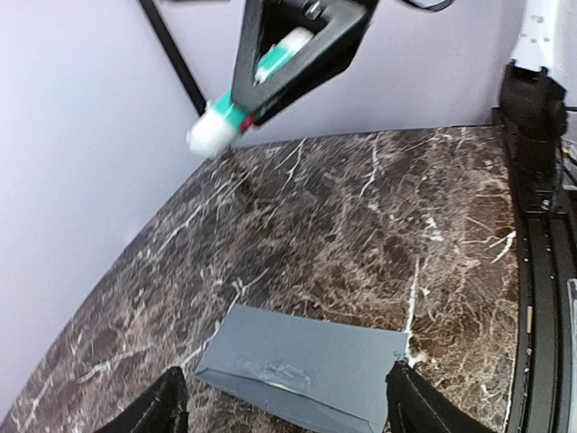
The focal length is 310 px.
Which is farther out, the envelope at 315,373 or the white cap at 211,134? envelope
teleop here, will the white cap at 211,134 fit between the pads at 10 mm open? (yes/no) No
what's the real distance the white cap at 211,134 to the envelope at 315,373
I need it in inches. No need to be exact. 9
